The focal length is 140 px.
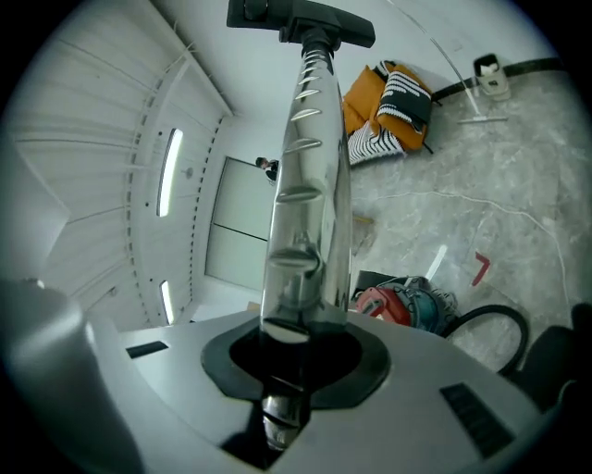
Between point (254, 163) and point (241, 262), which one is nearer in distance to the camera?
point (254, 163)

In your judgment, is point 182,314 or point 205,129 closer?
point 205,129

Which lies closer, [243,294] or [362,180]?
[362,180]

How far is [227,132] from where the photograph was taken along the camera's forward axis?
104.08 inches

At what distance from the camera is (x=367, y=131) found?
1073 millimetres

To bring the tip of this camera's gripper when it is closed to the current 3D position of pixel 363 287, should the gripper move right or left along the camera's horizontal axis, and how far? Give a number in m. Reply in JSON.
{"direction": "right", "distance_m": 0.383}

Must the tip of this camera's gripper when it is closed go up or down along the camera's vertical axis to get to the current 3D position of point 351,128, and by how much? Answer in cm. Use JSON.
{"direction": "up", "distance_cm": 142.8}

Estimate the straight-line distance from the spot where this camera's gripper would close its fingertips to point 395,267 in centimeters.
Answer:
114.7

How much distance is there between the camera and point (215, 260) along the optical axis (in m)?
3.793

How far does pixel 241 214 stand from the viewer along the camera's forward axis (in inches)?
136.37

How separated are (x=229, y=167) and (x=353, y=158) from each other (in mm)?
2915

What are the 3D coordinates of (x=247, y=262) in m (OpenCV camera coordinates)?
(-1.475, 0.737, 3.883)

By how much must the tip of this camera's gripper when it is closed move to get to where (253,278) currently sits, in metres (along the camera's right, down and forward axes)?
(-1.345, 1.195, 3.944)

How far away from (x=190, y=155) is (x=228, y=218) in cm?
177.5

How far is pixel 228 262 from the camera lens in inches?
151.11

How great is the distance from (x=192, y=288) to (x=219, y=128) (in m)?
4.744

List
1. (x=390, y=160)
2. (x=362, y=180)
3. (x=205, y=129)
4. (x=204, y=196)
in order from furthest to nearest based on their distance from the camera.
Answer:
(x=204, y=196) → (x=205, y=129) → (x=362, y=180) → (x=390, y=160)

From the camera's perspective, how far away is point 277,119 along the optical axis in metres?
2.375

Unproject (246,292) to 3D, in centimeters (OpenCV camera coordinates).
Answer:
(-162.5, 172.0, 407.1)

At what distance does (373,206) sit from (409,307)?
121.3 centimetres

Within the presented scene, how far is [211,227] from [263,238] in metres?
1.484

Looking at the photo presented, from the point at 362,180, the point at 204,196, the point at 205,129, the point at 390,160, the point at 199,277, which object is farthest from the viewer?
the point at 199,277

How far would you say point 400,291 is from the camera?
0.529 meters

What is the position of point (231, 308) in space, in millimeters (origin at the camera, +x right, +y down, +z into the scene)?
(-2270, 2437, 4206)

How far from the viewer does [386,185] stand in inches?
50.81

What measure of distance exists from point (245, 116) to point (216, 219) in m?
2.658

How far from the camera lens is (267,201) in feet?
11.195
